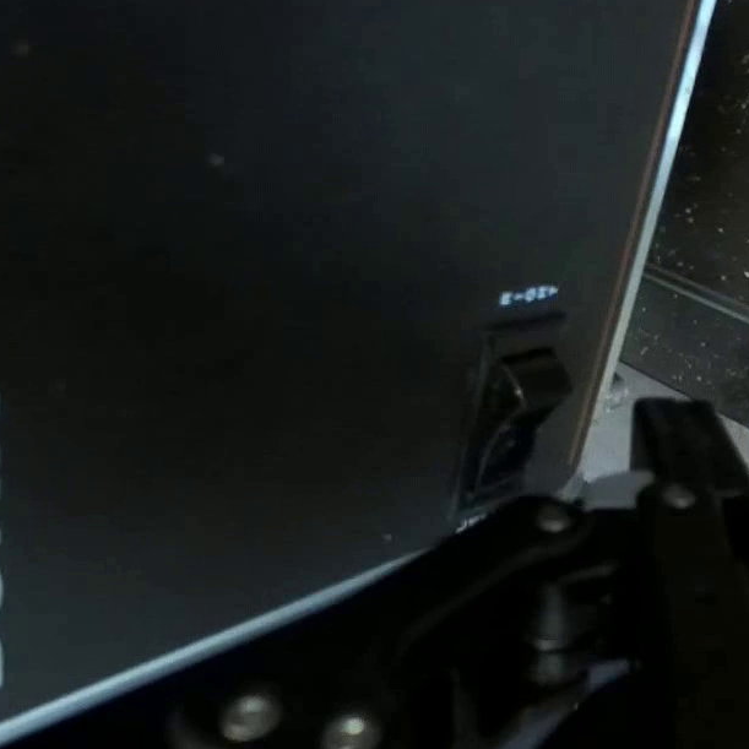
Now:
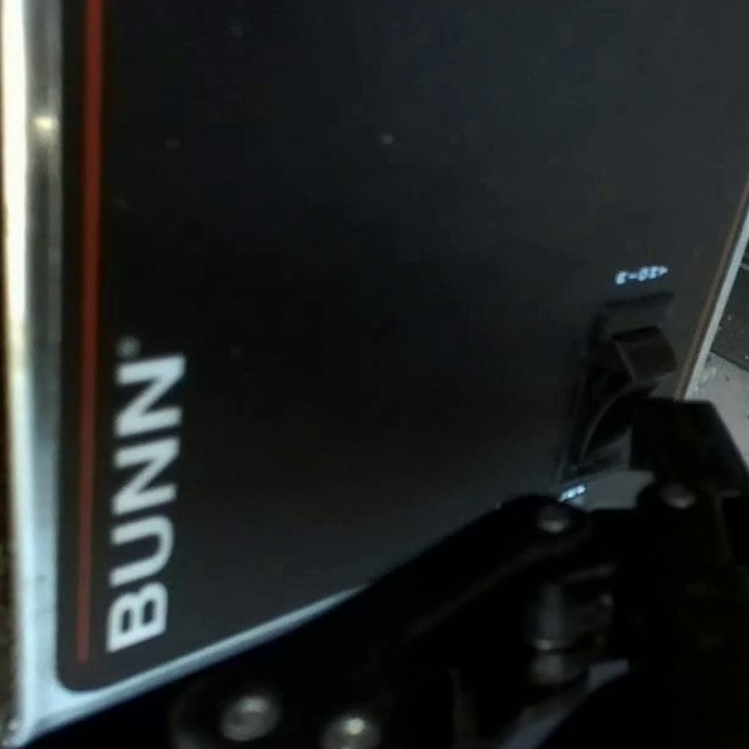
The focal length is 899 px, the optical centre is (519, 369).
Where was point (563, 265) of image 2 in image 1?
[436, 287]
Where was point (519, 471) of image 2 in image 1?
[408, 501]
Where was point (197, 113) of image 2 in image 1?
out of view
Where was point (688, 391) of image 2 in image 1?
[597, 410]
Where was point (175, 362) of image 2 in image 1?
out of view
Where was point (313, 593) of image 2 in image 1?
[186, 636]
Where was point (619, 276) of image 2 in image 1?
[504, 297]
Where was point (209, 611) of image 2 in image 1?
[55, 661]
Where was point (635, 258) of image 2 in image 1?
[521, 278]
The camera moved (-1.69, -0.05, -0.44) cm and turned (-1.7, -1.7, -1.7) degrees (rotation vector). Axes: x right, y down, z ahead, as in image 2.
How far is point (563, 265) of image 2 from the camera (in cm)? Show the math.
Match in image 1: (436, 287)
Lens distortion: small
Without the rotation = (436, 287) rotated by (1.7, 1.7, 1.7) degrees = (465, 258)
Shift in x = 465 - 563 = -98 px
Pixels from centre = 465 - 519 = -54 px
Depth = (focal length · move right - pixels from centre · move ahead) / shift = (899 · (-1.69) - (-54) · (-0.44)) / (-98) = (-1519.31 - 23.76) / (-98) = -1543.07 / (-98) = 15.7 cm
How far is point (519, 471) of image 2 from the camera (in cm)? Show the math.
Match in image 1: (408, 501)
Lens distortion: small
Without the rotation = (408, 501) rotated by (1.7, 1.7, 1.7) degrees = (432, 471)
Shift in x = 432 - 519 = -87 px
Pixels from centre = 432 - 519 = -87 px
Depth = (focal length · move right - pixels from centre · move ahead) / shift = (899 · (-1.69) - (-87) · (-0.44)) / (-87) = (-1519.31 - 38.28) / (-87) = -1557.59 / (-87) = 17.9 cm
